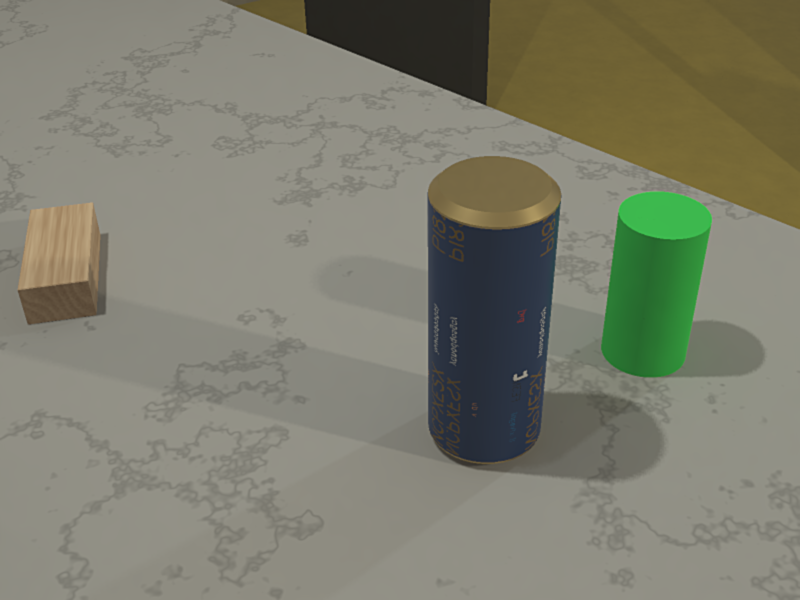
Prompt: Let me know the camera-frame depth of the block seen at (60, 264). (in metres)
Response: 0.555 m.

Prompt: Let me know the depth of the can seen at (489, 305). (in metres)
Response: 0.402 m.

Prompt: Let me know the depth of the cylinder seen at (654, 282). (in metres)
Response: 0.473 m.

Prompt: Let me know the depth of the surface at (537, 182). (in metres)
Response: 0.399 m.

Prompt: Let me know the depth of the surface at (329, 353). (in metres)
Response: 0.527 m.

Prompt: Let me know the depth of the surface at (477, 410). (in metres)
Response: 0.436 m.

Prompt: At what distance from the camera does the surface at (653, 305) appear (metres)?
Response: 0.480 m.

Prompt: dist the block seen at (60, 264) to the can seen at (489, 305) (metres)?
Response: 0.271 m.

